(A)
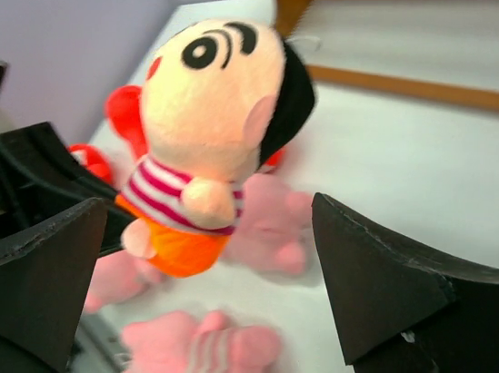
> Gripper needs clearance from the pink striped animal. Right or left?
right
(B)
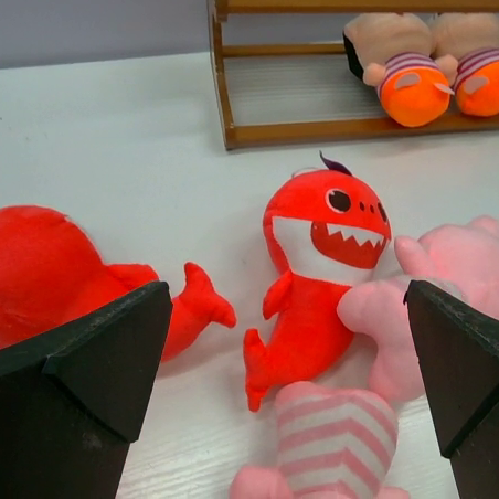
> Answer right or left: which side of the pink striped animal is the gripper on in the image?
left
